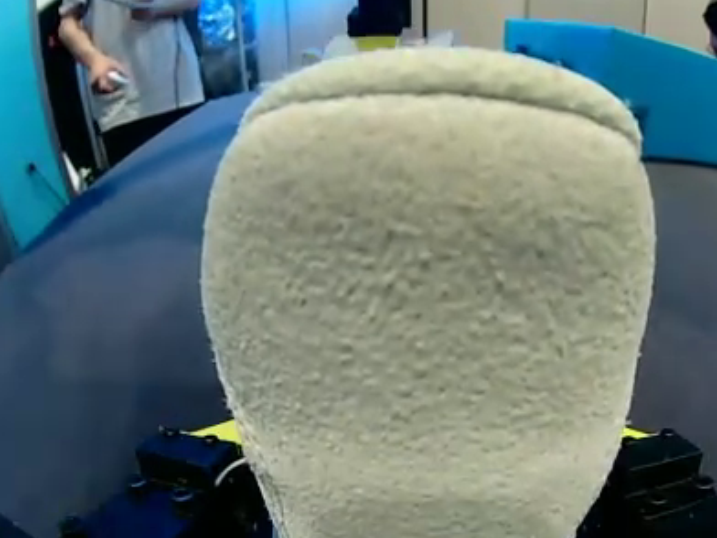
[INFO] the spot at column 432, row 24 z distance from camera: 159 centimeters
[INFO] the spot at column 183, row 365 camera depth: 17 centimeters
[INFO] depth at the spot at column 342, row 185: 5 centimeters
[INFO] estimated depth of the spot at column 639, row 11: 145 centimeters
[INFO] farther of the spot at column 524, row 33 and the spot at column 114, row 355: the spot at column 524, row 33
